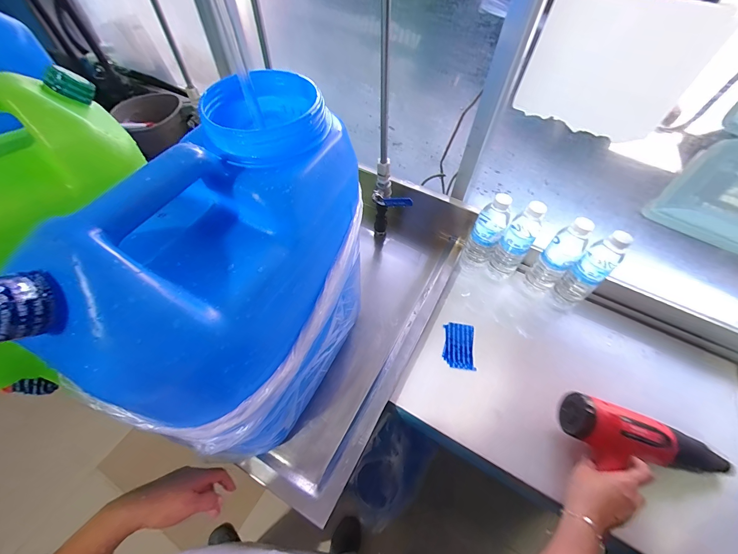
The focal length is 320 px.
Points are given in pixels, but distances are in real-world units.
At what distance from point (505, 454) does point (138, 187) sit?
60.6cm

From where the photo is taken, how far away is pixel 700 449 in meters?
0.512

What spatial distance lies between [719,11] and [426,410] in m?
0.664

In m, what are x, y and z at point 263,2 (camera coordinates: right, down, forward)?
(-0.226, -0.585, 0.676)

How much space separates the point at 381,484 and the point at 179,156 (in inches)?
35.87

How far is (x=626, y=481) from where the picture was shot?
1.425 feet

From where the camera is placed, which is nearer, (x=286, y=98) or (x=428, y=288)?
(x=286, y=98)

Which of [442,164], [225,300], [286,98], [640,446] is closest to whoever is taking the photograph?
[225,300]

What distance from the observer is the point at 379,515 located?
0.834 m

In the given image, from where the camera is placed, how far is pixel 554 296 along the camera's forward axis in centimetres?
70.5

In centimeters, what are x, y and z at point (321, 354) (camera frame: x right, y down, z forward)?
(-6.6, 10.7, 43.8)

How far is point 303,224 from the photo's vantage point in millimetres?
296

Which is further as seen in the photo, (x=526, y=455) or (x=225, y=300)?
(x=526, y=455)

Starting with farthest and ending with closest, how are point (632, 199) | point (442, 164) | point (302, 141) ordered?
1. point (442, 164)
2. point (632, 199)
3. point (302, 141)

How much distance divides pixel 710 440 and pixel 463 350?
432 millimetres

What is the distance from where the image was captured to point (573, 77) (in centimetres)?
46.9

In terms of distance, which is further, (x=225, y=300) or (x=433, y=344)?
(x=433, y=344)

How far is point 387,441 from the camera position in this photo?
919mm

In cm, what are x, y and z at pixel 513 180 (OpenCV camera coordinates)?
(28.7, -19.1, 63.0)

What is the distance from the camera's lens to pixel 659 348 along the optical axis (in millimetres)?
665

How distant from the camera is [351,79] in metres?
0.688

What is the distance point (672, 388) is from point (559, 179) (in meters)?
0.454

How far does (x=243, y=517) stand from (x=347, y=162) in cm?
140.6
